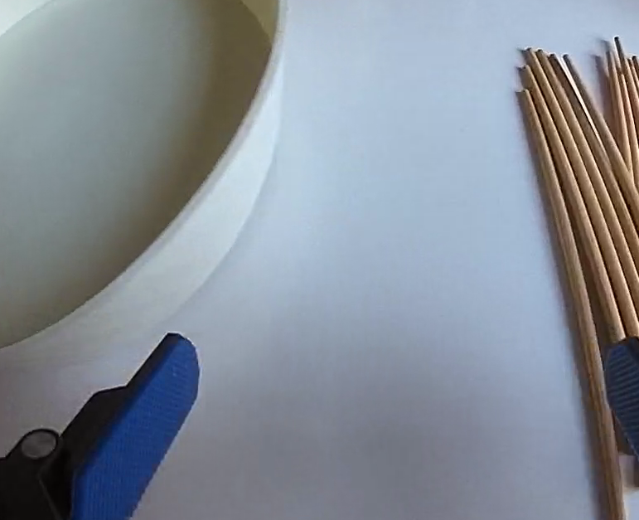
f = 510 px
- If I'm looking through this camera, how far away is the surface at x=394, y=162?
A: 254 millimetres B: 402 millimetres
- A
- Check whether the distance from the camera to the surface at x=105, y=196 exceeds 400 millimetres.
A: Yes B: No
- B
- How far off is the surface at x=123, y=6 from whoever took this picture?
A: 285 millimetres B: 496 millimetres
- A
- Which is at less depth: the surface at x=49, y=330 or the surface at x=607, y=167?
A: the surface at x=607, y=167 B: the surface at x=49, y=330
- B
